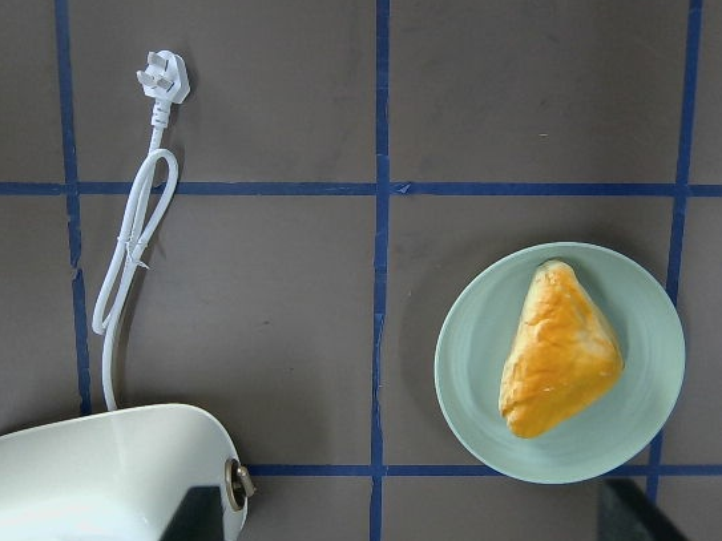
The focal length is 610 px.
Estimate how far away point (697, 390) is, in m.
0.513
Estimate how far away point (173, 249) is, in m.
0.494
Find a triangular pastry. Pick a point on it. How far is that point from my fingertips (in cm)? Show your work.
Where the fingertips would meet: at (407, 499), depth ~ 16.0 cm
Triangular pastry: at (563, 364), depth ~ 45.7 cm
Ahead = object depth - fingertip depth = 45.7 - 16.0 = 29.7 cm
Right of the fingertips ~ 13.6 cm
Down from the fingertips ~ 1.2 cm
Distance = sqrt(ahead**2 + right**2 + down**2) = sqrt(29.7**2 + 13.6**2 + 1.2**2) = 32.7 cm
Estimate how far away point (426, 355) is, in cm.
50.8
